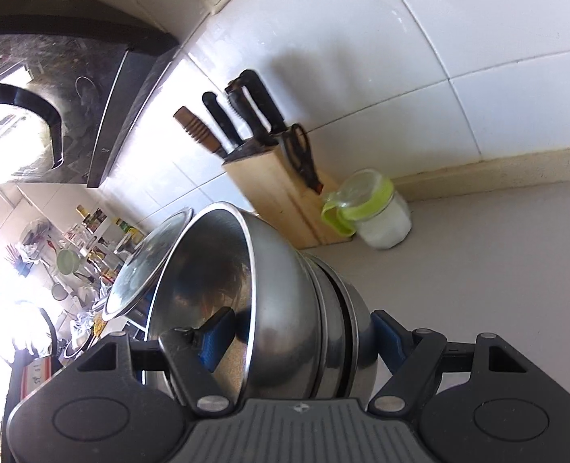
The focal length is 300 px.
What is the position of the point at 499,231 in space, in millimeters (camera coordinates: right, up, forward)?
(264, 3, 302)

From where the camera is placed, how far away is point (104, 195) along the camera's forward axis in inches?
52.86

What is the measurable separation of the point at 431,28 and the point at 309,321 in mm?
337

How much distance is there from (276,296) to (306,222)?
1.368 ft

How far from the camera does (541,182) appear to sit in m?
0.287

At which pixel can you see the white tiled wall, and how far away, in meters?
(419, 46), 0.273 meters

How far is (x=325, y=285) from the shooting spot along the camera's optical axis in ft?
0.376

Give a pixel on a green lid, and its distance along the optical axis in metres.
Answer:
[374, 201], 0.372 metres

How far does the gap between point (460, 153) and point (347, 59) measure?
0.199 meters

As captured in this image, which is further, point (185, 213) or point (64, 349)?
point (64, 349)

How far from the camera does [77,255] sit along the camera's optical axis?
5.229ft

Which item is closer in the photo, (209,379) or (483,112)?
(209,379)

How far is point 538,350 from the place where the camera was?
18.4 cm

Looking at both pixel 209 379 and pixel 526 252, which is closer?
pixel 209 379

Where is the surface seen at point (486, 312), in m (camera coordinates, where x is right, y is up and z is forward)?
(0.209, -0.083, 0.252)

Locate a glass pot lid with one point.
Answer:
(149, 263)

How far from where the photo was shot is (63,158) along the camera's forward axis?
727 millimetres

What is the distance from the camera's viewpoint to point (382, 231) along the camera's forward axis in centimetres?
39.3

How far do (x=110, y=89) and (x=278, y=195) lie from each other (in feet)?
1.252

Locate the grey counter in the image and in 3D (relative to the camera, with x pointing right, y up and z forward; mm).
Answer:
(520, 271), at (254, -41, 249)

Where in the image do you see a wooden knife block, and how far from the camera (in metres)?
[282,195], 0.472 metres

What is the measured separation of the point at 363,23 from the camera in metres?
0.284
